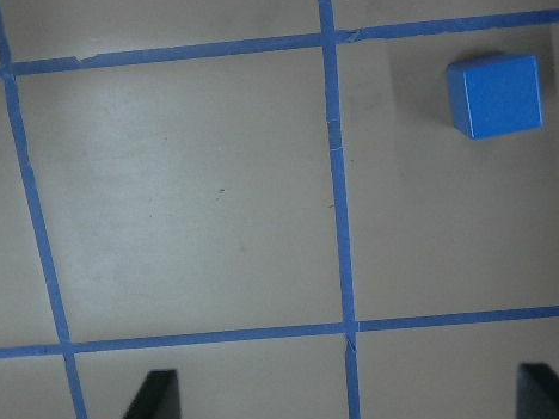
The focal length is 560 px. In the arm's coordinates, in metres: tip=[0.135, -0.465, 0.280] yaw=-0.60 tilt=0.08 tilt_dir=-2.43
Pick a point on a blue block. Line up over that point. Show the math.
Blue block: pixel (493, 88)
Where the gripper would land: (326, 184)
Gap right in the image ≈ 0.111 m
Gap up in the image ≈ 0.075 m
Image right, in the arm's axes = (cos(yaw), sin(yaw)) = (cos(-0.60), sin(-0.60)) = (0.825, -0.565)
Image up, in the arm's axes = (-sin(yaw), cos(yaw)) = (0.565, 0.825)
Move = gap right × image right + gap up × image up = 0.111 × (0.825, -0.565) + 0.075 × (0.565, 0.825) = (0.134, -0.001) m
Goal = tip + move = (0.135, -0.465) + (0.134, -0.001) = (0.269, -0.466) m
Length of the move = √(0.134² + (-0.001)²) = 0.134 m
Lined up to begin with (within 0.02 m)? 0.134 ≥ 0.02, so no
